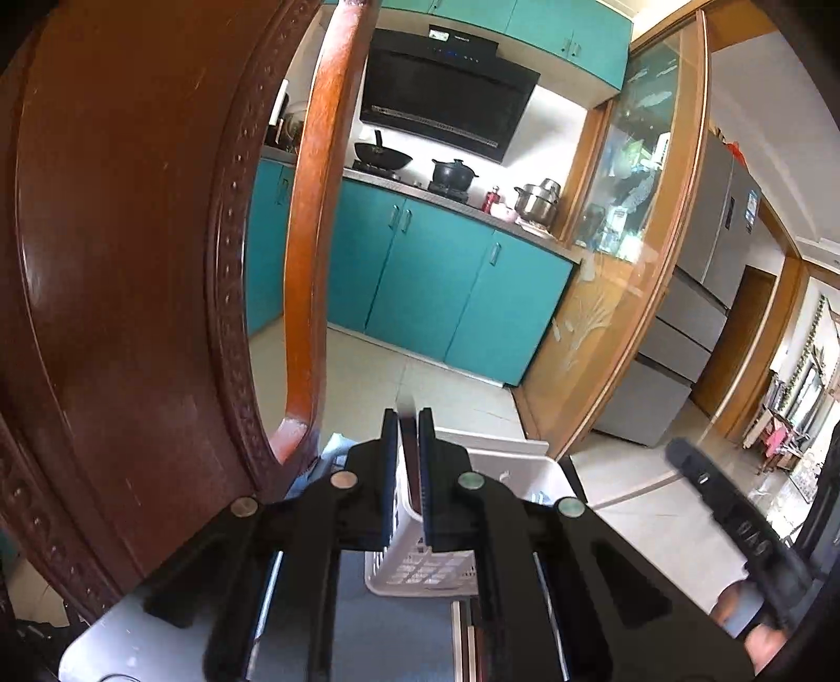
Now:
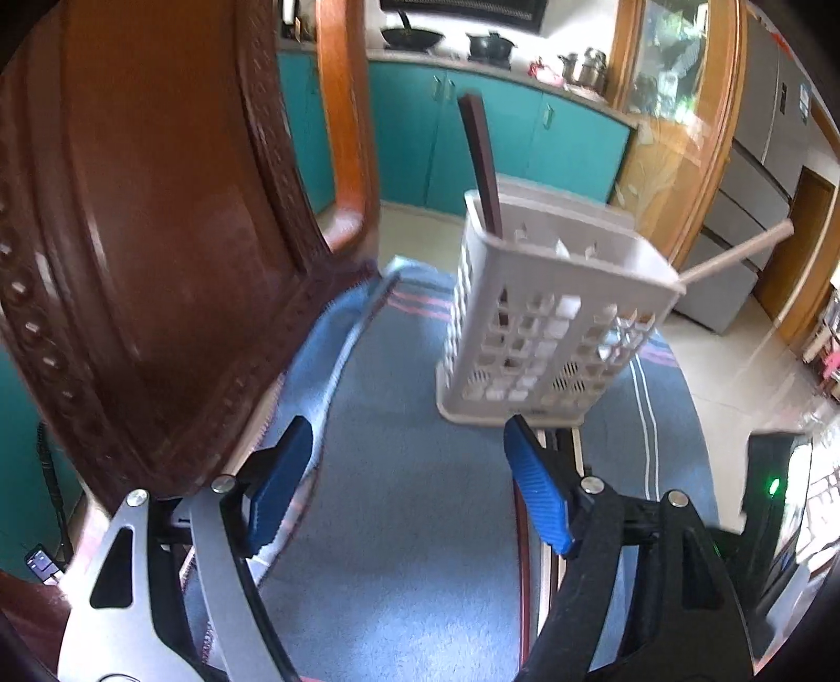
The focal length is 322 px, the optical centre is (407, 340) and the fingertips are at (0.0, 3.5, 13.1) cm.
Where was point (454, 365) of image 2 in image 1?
[380, 564]
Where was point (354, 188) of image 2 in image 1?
[303, 399]
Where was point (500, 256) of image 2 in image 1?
[422, 522]
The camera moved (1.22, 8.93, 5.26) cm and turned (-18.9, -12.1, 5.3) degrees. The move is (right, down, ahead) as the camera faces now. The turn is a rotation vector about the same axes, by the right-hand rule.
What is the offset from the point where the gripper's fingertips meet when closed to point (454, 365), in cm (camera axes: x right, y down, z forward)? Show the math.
Same point in image 1: (380, 564)
Lens distortion: too large to triangulate
Depth ≈ 21.7 cm
Right of the camera = (x - centre x) × depth / focal length = (454 - 407) × 21.7 / 322 = 3.2 cm
Down from the camera = (y - centre y) × depth / focal length = (365 - 340) × 21.7 / 322 = 1.7 cm
From the fingertips = (right, down, depth) - fingertips = (3.2, 1.7, 21.7) - (0.0, 3.5, 13.1) = (3.2, -1.8, 8.6) cm
Between the fingers? no
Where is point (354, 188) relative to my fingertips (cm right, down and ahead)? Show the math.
Same point in image 1: (303, 399)
Lens distortion: too large to triangulate
Depth ≈ 25.3 cm
Right of the camera ≈ -4.5 cm
Down from the camera ≈ -13.2 cm
From the fingertips = (right, down, depth) - fingertips = (-4.5, -13.2, 25.3) - (0.0, 3.5, 13.1) = (-4.5, -16.7, 12.2) cm
Between the fingers? no
